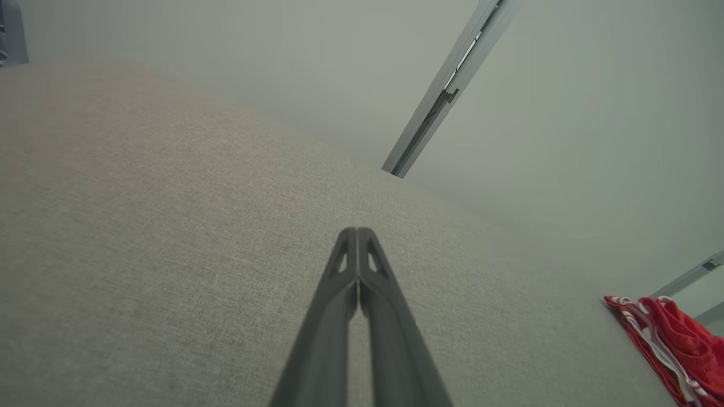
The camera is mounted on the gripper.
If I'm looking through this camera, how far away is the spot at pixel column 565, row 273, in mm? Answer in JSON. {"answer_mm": 449}
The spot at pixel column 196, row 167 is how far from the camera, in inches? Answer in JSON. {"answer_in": 9.4}
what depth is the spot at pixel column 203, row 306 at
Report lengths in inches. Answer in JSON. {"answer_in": 6.1}
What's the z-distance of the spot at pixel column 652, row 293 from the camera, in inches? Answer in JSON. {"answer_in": 35.6}
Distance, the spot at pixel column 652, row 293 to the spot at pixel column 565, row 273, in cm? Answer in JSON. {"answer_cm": 81.9}
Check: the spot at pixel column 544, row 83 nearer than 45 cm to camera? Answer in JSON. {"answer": false}
